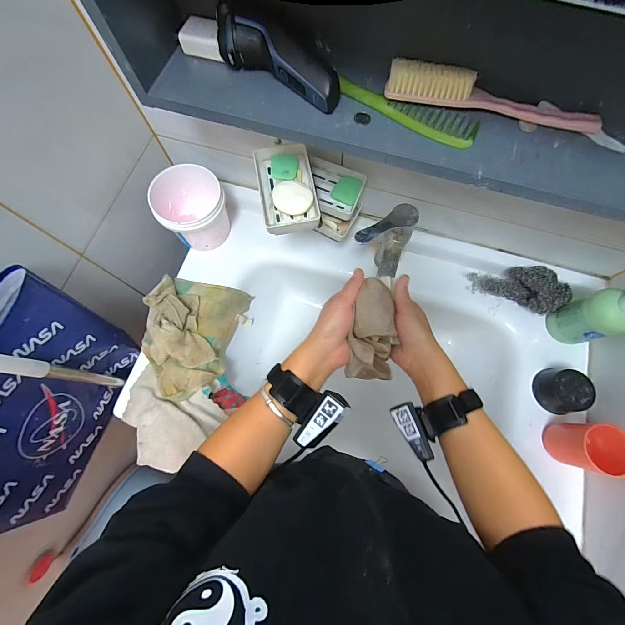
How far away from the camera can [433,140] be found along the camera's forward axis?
325mm

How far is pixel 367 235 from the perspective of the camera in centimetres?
46.3

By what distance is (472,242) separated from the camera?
593 mm

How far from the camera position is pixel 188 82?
362 mm

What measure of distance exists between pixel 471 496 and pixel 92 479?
833 millimetres

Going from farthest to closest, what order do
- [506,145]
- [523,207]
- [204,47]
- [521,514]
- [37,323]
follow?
[523,207] → [37,323] → [204,47] → [506,145] → [521,514]

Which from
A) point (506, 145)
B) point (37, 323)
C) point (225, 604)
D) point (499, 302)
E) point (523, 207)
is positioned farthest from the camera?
point (499, 302)

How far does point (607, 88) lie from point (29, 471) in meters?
0.84

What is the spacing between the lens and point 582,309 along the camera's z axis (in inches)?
19.59

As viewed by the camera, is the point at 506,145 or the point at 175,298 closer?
the point at 506,145

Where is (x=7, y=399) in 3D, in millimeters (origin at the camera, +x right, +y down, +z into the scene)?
(-385, 109, 401)

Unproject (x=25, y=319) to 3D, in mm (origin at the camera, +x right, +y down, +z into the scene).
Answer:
(-364, 9, 402)

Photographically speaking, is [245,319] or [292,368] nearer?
[292,368]

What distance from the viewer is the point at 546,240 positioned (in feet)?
1.86

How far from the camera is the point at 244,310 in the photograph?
66.0 cm

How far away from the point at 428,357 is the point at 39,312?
0.51m

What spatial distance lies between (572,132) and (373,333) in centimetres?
30.6

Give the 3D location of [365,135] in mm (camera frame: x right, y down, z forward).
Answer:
(58, -193, 333)

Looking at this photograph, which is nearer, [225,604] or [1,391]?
[225,604]

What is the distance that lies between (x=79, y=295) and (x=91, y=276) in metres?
0.04

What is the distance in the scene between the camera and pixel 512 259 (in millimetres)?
586

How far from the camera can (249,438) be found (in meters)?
0.33

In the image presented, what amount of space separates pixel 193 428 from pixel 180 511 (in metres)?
0.27
